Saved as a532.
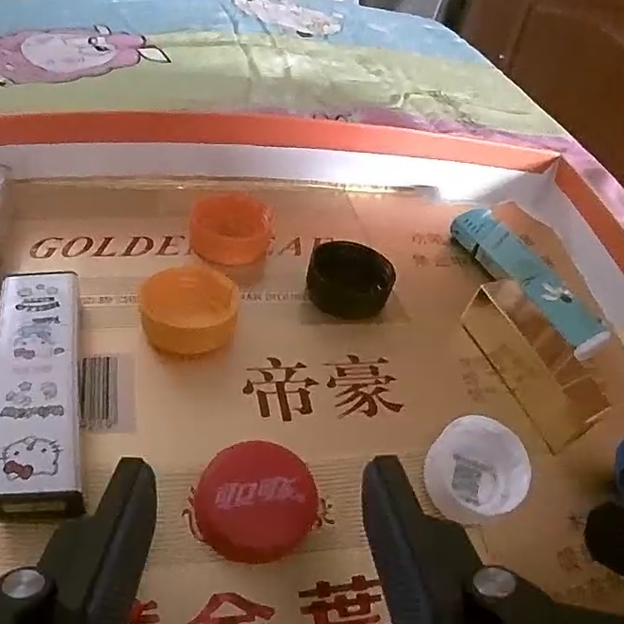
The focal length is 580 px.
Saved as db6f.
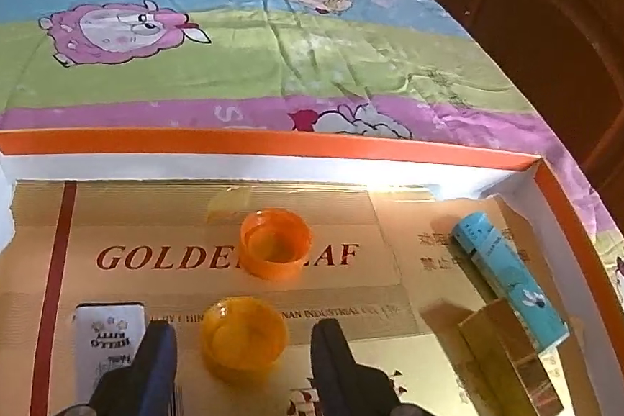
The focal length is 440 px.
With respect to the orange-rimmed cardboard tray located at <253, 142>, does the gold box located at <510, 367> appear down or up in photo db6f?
Down.
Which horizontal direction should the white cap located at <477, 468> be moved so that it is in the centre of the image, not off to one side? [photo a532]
Left.
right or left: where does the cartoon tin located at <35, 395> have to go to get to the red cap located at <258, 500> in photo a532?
Right.
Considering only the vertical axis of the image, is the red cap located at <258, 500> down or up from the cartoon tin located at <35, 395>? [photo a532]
Down.
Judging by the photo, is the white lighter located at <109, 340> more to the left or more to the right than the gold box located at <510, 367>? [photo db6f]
Left.
